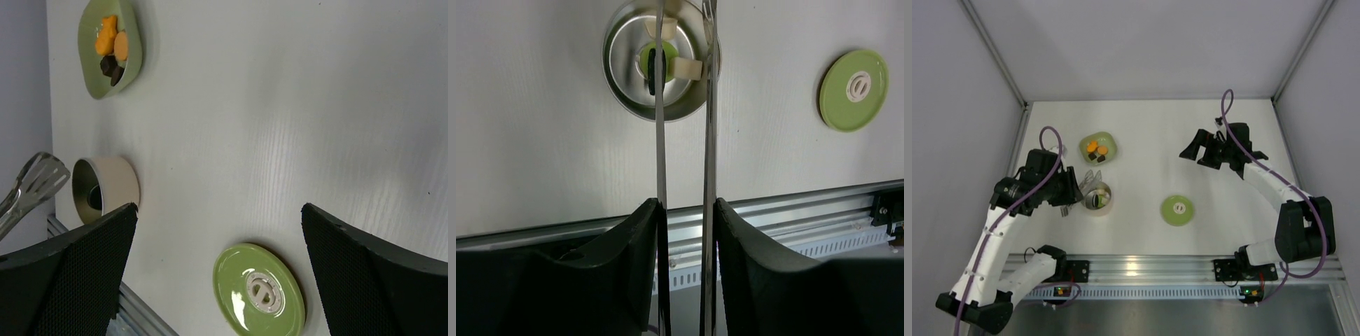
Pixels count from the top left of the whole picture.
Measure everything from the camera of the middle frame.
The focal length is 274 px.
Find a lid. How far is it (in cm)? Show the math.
Position in the image: (855, 88)
Edge pixels: (835, 128), (872, 52)
Apparent size = √((872 - 835)² + (128 - 52)²) = 85 px
Physical size ≈ 11.4 cm
Depth = focal length · physical size / apparent size = 274 · 11.4 / 85 = 36.7 cm
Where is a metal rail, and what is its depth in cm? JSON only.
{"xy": [771, 210], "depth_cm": 43.7}
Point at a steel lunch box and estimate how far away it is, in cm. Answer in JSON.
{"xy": [624, 84], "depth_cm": 30.8}
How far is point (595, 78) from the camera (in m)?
0.302
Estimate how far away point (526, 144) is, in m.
0.304
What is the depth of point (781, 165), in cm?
41.3
